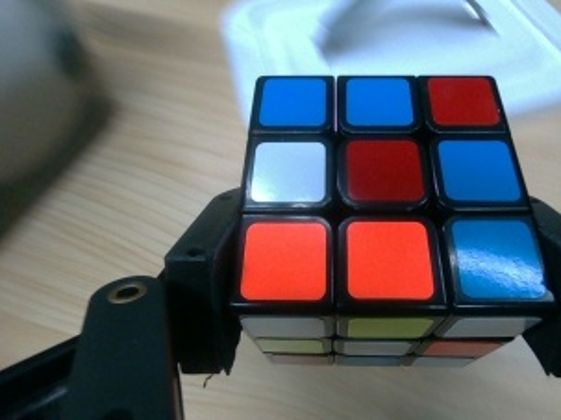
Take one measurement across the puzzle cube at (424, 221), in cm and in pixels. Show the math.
Real span ≈ 5.7 cm
Edge pixels: (243, 221), (534, 221)
Span in the image = 534 - 243 = 291 px
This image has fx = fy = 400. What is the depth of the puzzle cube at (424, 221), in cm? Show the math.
Distance = focal length · real span / span in the image = 400 · 5.7 / 291 = 7.8 cm
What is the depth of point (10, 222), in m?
0.213
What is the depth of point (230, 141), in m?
0.242
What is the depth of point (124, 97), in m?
0.265
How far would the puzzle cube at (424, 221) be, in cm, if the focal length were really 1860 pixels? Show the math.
Distance = focal length · real span / span in the image = 1860 · 5.7 / 291 = 36.4 cm
